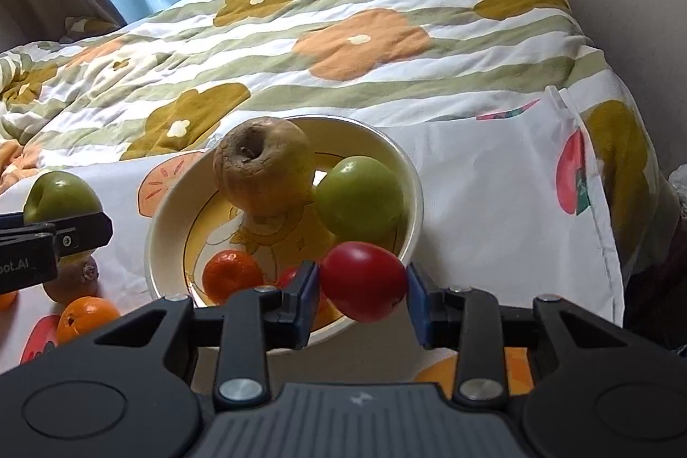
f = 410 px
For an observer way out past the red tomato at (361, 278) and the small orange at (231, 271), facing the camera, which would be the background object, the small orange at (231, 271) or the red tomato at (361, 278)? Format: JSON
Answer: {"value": "the red tomato"}
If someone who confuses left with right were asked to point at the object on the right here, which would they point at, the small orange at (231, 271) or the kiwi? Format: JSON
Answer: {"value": "the kiwi"}
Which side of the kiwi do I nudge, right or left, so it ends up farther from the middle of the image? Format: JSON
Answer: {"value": "right"}
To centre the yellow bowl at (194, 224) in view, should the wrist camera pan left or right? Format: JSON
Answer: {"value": "left"}
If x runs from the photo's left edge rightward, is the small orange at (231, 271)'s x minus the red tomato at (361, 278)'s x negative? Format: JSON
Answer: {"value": "yes"}
